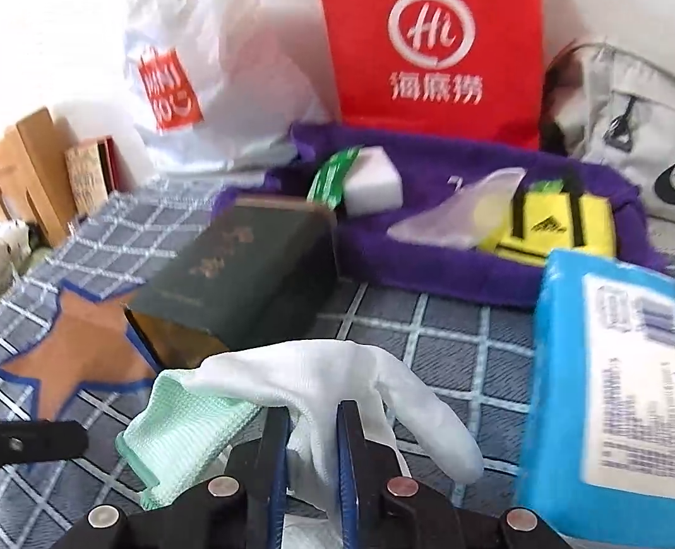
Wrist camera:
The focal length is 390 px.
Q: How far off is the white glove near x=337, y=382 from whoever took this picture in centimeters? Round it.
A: 12
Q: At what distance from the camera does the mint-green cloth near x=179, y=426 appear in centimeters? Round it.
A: 13
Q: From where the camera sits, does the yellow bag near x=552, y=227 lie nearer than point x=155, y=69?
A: yes
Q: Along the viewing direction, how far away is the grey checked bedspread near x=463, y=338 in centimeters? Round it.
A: 23
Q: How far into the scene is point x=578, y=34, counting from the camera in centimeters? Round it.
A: 35
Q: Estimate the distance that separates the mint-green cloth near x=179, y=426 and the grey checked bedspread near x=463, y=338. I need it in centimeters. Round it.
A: 17
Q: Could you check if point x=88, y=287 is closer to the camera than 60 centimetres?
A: yes
